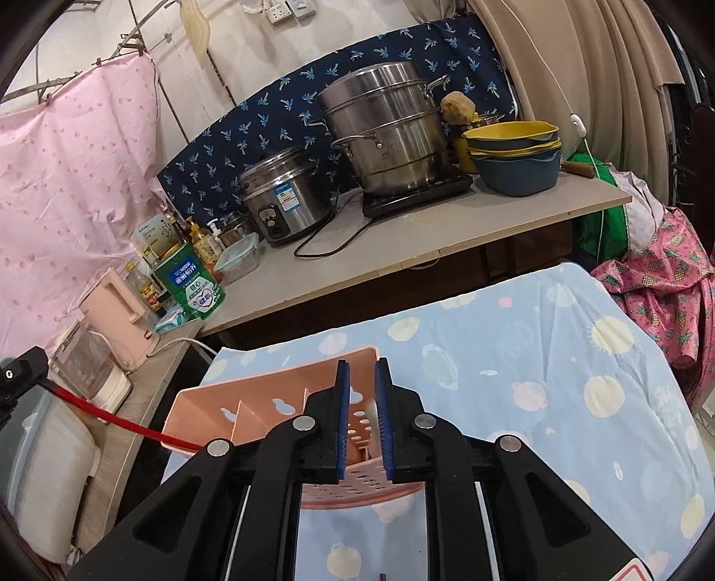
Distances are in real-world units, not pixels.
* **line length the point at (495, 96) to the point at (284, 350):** 946 mm.
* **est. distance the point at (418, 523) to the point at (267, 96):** 1142 mm.
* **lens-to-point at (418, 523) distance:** 178 mm.
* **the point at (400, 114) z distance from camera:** 505 mm.
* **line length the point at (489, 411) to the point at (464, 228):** 358 mm.
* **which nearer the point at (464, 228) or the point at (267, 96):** The point at (464, 228).
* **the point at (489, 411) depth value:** 238 mm.
